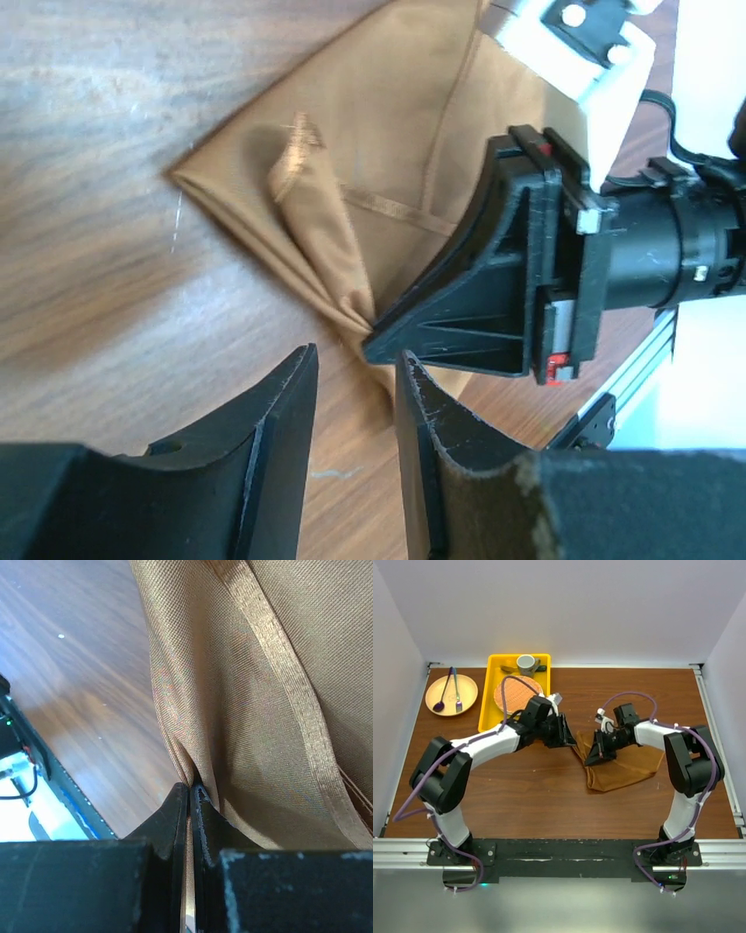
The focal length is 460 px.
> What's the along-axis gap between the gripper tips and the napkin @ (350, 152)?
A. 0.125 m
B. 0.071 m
A.
